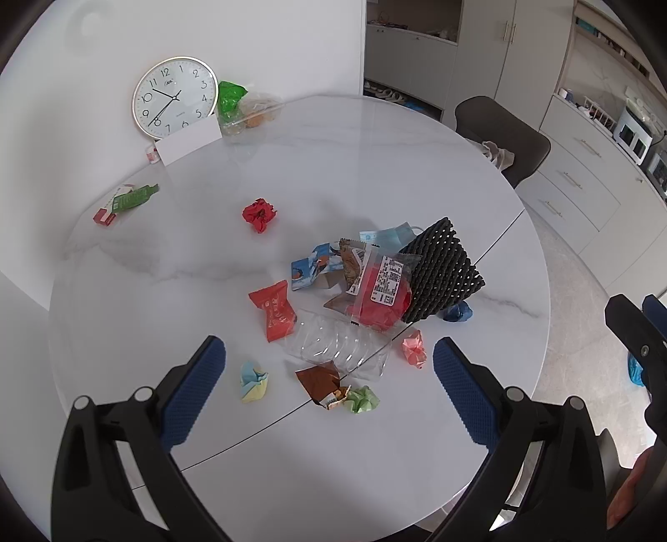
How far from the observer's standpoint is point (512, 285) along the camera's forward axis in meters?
0.38

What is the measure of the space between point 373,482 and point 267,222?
0.45m

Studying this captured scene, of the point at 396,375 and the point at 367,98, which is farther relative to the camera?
the point at 367,98

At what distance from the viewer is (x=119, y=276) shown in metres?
0.40

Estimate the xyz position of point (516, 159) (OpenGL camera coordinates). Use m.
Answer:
(0.678, 0.408, -0.680)

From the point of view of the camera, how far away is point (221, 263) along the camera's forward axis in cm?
41.0

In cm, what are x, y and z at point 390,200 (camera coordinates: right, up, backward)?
(12.1, 13.9, -48.1)

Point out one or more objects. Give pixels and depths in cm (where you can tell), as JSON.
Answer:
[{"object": "counter", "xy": [375, 138], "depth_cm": 61.2}, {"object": "black mesh sleeve", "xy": [442, 271]}, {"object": "clear crushed bottle", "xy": [338, 346]}]

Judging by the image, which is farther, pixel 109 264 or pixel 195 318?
pixel 109 264

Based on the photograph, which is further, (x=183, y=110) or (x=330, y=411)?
(x=183, y=110)

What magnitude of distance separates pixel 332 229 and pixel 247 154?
0.34 m

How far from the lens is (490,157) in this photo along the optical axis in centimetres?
74.9

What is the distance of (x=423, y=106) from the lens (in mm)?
1894

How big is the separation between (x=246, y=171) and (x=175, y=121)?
1.045 ft

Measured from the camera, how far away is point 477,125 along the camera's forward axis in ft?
2.61

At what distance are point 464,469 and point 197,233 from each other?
1.950 feet

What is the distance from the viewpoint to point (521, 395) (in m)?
0.06

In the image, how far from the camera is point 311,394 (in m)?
0.28
